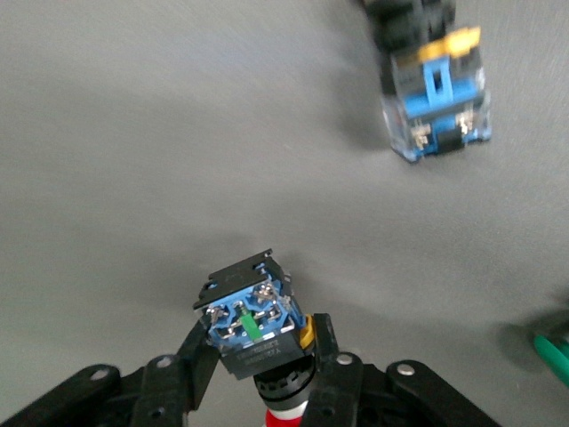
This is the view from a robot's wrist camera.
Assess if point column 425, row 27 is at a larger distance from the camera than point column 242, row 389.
Nope
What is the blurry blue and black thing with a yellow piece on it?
An electrical switch part with a clear casing
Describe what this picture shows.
Black gripper fingers hold a blue and black switch part with a red and white end over a plain grey surface, with a similar blue part and a bit of a green object also in view.
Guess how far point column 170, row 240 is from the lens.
~18.3 cm
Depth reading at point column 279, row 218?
~17.4 cm
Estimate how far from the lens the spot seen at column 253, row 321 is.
~13.5 cm
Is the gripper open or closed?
The gripper is closed around a switch part.
